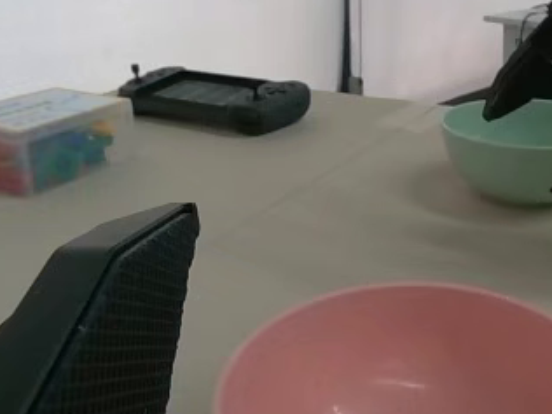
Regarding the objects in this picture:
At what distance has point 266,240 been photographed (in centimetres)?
48.7

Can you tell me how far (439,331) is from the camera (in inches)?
11.88

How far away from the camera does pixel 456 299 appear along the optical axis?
0.296m

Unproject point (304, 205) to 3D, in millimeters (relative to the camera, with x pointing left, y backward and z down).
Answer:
(-23, -537, -1)

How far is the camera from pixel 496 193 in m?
0.488

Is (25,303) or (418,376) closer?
(25,303)

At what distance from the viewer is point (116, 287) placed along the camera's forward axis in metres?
0.076

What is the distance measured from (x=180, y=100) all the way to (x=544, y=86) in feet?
1.519

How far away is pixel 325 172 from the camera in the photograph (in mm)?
600

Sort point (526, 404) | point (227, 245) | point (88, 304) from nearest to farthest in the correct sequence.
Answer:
point (88, 304) < point (526, 404) < point (227, 245)

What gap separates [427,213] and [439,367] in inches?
8.44

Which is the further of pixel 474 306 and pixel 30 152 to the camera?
pixel 30 152

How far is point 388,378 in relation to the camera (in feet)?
1.018

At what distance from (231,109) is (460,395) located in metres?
0.474

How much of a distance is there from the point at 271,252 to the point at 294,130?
287 mm

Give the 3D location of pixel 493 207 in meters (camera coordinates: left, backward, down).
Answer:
(-0.161, -0.498, 0.001)

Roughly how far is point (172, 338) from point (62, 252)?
0.84 inches

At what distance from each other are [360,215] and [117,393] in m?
0.442

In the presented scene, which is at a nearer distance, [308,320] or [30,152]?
[308,320]

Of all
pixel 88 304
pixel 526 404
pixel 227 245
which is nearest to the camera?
pixel 88 304

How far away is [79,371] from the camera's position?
68 millimetres

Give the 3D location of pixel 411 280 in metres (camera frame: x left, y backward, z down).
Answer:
(-0.081, -0.410, 0.044)

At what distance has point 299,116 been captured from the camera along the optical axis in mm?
756
